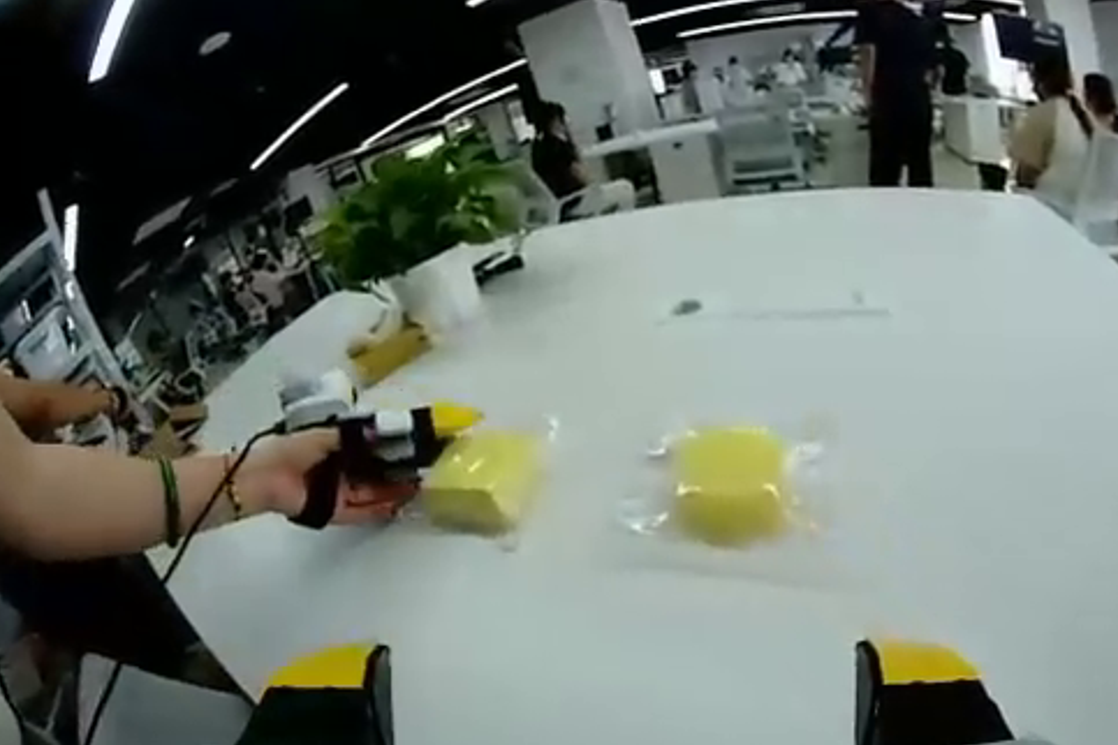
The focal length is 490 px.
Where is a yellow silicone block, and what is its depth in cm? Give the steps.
Pixel: (730, 468)
Edge pixels: (731, 429), (731, 544)
Size in the image = 544 - 429 = 115 px
True size ~ 8.0 cm
Distance from the camera = focal length * true size / size in the image = 490 * 8.0 / 115 = 34.1 cm
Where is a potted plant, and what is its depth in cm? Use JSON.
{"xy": [422, 207], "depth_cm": 66.9}
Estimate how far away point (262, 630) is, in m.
0.351
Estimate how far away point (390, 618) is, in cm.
33.5
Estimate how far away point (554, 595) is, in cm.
31.8
